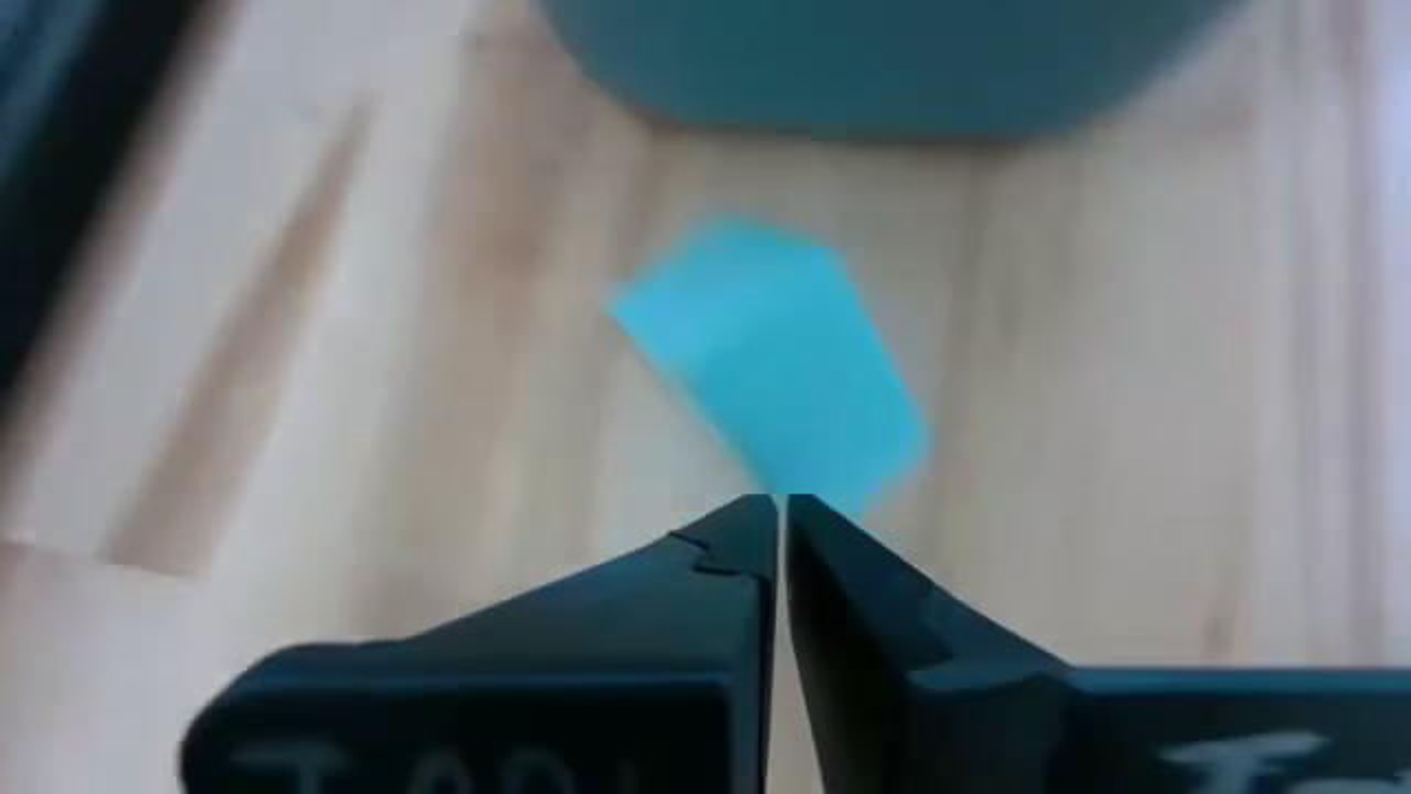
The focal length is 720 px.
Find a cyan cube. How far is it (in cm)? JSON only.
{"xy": [770, 378], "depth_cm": 12.4}
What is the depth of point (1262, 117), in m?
0.132
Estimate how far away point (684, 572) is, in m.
0.077
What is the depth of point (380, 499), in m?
0.123
